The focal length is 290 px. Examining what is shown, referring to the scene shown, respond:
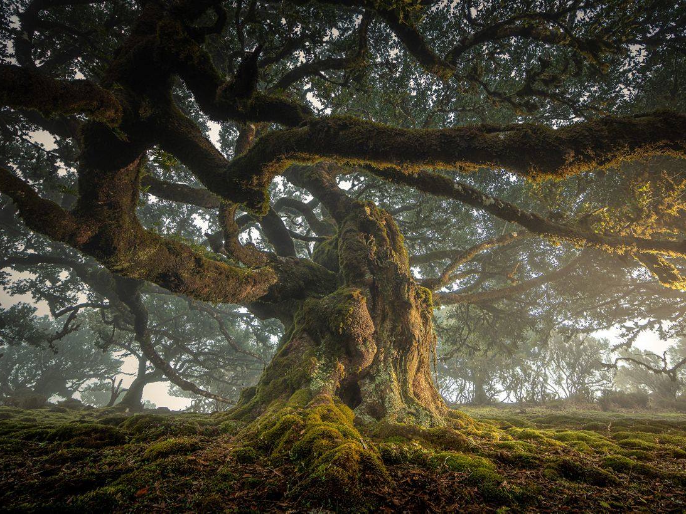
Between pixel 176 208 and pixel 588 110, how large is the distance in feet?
56.5

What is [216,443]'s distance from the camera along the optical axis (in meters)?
3.75

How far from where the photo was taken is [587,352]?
26137 millimetres

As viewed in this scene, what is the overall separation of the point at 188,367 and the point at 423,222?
20.0 m

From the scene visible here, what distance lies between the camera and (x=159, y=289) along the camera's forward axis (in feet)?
53.4

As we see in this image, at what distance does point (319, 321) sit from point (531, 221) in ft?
19.4

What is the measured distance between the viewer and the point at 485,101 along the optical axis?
32.7ft

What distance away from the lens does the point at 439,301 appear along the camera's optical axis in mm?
10446

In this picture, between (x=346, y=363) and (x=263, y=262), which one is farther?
(x=263, y=262)

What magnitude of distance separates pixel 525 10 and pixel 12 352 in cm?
4299

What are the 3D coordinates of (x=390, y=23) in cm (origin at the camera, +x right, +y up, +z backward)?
(111, 530, -645)

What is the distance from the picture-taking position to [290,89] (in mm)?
10144

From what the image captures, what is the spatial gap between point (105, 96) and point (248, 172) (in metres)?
2.06

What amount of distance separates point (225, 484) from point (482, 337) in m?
16.6

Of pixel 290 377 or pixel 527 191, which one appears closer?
pixel 290 377

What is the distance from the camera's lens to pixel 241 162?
17.4 feet

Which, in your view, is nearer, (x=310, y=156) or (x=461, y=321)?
(x=310, y=156)

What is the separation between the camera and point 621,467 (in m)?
3.15

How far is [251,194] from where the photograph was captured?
548 centimetres

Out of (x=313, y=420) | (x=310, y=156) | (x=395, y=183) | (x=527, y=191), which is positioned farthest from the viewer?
(x=527, y=191)

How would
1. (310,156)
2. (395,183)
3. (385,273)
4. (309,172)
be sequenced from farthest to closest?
(309,172) → (385,273) → (395,183) → (310,156)

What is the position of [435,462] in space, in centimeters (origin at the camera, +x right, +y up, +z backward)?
(98, -217, -298)

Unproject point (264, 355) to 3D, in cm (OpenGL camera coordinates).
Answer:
(-642, -817, -2421)
